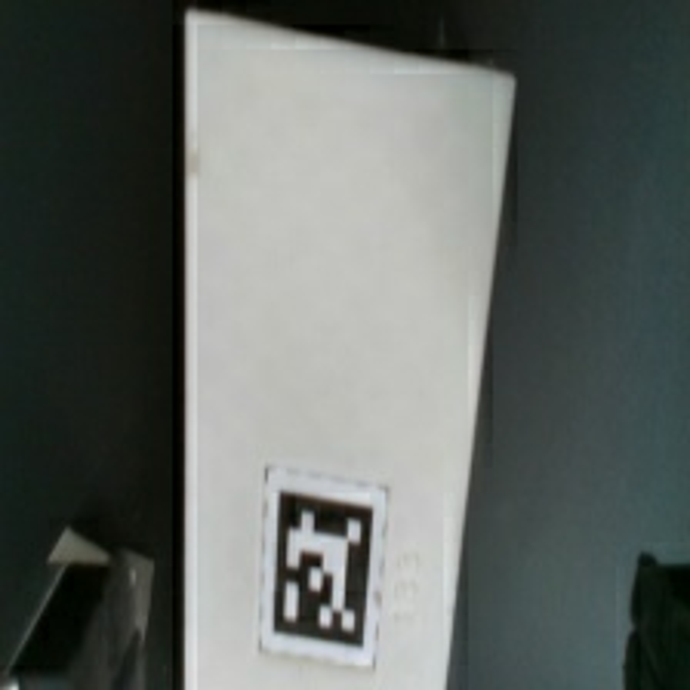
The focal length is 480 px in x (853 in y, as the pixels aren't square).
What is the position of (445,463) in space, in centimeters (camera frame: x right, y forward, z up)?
(1.9, 10.0, -1.4)

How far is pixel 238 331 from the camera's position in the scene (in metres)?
0.095

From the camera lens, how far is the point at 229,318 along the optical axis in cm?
9.4

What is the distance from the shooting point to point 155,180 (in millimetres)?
121

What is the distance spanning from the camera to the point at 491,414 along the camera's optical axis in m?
0.131

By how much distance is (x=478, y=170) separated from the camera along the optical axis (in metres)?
0.089

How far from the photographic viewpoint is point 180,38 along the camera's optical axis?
115 mm

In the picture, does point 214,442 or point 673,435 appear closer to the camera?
point 214,442

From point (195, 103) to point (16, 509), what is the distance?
97 millimetres

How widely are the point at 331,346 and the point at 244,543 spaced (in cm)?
3.1

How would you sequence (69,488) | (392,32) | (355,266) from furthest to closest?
1. (69,488)
2. (392,32)
3. (355,266)

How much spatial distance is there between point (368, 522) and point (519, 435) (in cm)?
5.2

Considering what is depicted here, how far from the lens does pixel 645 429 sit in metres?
0.132

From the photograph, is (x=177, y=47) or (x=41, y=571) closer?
(x=177, y=47)

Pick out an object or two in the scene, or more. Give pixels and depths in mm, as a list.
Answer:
- panel [340,309]: 94 mm

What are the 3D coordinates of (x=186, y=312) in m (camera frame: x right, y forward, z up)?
(-0.032, 0.095, 0.003)

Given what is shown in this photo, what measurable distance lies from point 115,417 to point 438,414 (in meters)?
0.089

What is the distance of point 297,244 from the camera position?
0.092 metres
